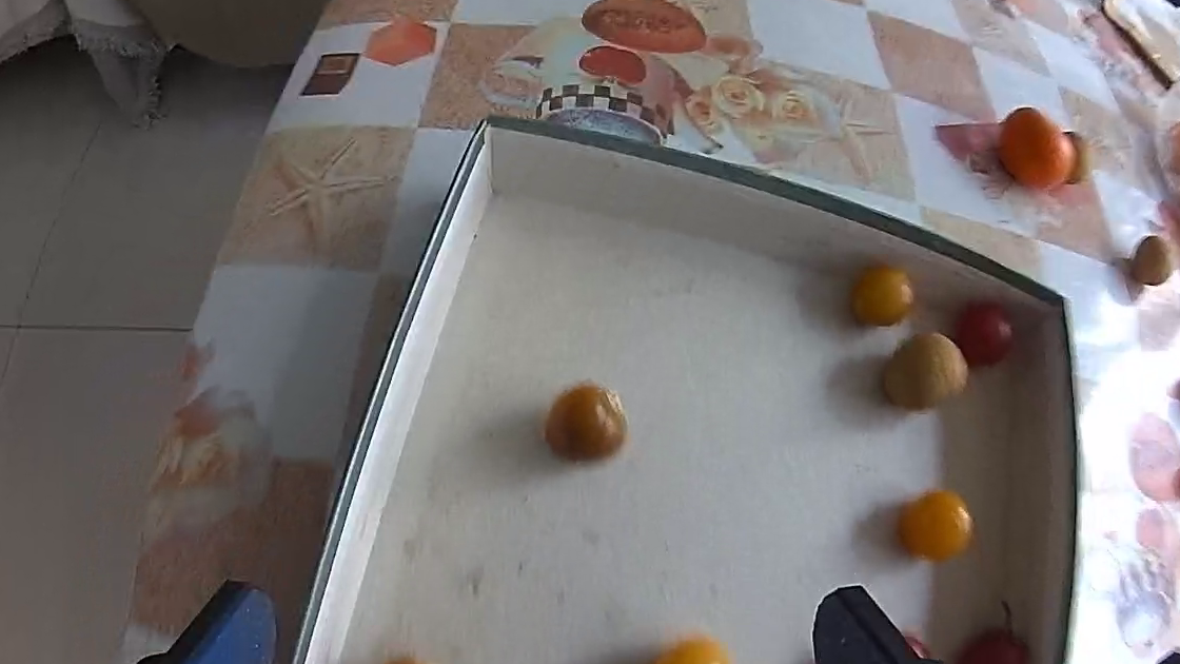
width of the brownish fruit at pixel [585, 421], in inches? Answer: Somewhere near 0.9 in.
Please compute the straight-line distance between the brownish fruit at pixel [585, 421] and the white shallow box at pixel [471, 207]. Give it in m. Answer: I get 0.076 m.
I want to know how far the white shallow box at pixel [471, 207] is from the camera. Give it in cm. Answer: Approximately 19.3 cm.
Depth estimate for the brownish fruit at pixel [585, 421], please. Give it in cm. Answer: About 17.1 cm.
